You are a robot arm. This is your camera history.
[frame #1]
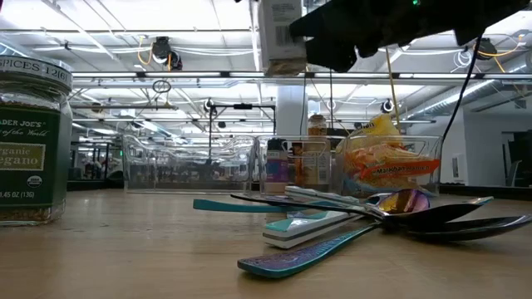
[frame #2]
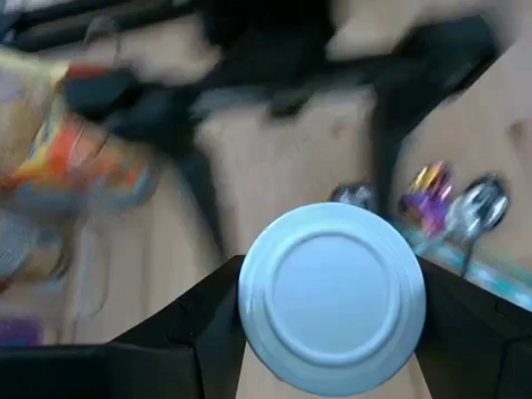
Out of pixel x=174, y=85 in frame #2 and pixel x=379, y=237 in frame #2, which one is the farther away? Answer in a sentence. Of pixel x=174, y=85 in frame #2 and pixel x=379, y=237 in frame #2, the more distant from the viewpoint is pixel x=174, y=85 in frame #2.
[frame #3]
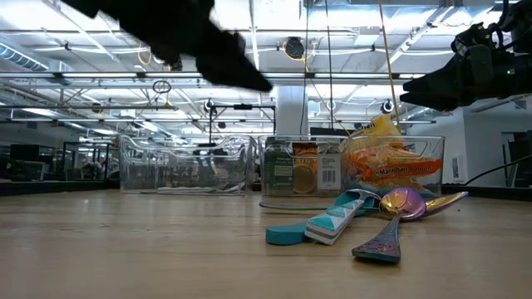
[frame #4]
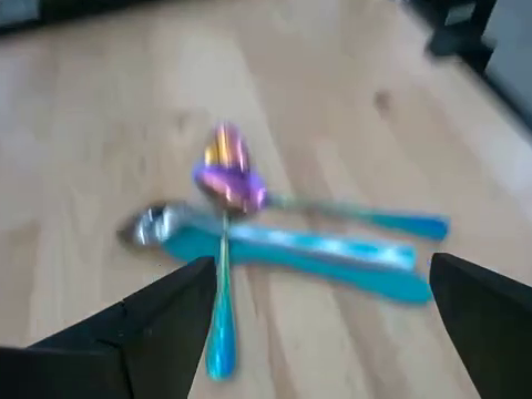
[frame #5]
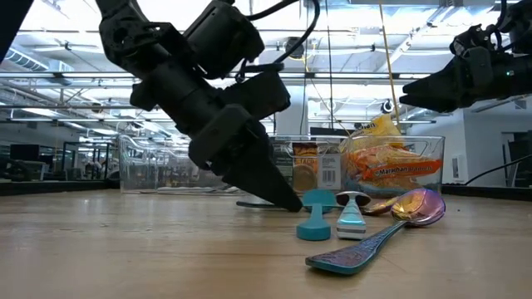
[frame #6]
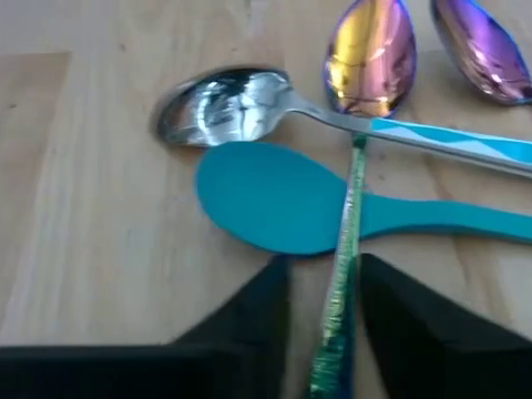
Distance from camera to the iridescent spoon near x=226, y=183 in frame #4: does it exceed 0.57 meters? no
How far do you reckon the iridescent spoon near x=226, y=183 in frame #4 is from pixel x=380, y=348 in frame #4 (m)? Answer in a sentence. Taking depth into account, the iridescent spoon near x=226, y=183 in frame #4 and pixel x=380, y=348 in frame #4 are 0.141 meters apart.
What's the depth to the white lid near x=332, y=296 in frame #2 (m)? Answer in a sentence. Seen from the camera, the white lid near x=332, y=296 in frame #2 lies at a depth of 0.080 meters.
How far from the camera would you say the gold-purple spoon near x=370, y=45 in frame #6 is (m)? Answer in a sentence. From the look of it, the gold-purple spoon near x=370, y=45 in frame #6 is 0.109 meters from the camera.
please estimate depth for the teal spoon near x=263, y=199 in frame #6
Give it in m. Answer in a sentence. The depth of the teal spoon near x=263, y=199 in frame #6 is 0.096 meters.
